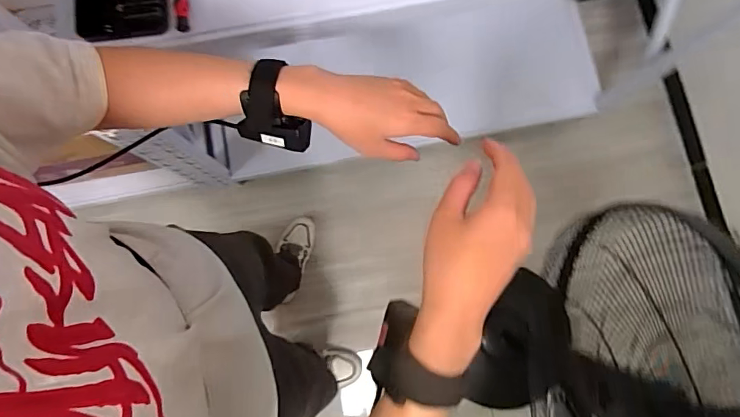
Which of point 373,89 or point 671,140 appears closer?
point 373,89

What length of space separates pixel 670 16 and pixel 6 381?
53.81 inches

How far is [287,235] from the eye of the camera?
4.613 ft

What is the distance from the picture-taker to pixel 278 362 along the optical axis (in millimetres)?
762

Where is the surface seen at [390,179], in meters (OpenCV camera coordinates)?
(0.060, -0.091, 1.453)

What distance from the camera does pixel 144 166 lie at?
1.29 metres

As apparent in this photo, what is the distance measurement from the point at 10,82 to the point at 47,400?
0.23m

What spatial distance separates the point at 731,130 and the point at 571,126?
460 millimetres

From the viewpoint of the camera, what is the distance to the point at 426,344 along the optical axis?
0.34 meters

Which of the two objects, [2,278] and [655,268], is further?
[655,268]

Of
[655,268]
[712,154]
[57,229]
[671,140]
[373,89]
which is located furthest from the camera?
[671,140]

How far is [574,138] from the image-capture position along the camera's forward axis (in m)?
1.60

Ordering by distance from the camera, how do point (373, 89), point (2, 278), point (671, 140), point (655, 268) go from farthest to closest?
point (671, 140), point (655, 268), point (373, 89), point (2, 278)

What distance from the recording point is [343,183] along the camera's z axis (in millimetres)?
1465

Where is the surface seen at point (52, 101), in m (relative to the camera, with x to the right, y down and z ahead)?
(-0.252, -0.085, 0.362)

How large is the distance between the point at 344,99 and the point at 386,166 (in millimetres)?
1035

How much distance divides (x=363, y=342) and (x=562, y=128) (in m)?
0.97

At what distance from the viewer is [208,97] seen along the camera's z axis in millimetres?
424

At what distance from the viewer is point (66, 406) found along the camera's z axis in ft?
0.79

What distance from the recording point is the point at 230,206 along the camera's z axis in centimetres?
144.8

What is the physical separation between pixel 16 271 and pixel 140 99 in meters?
0.21

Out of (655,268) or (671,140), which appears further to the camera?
(671,140)

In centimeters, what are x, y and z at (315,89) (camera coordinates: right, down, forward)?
(-5.1, -11.0, 42.4)
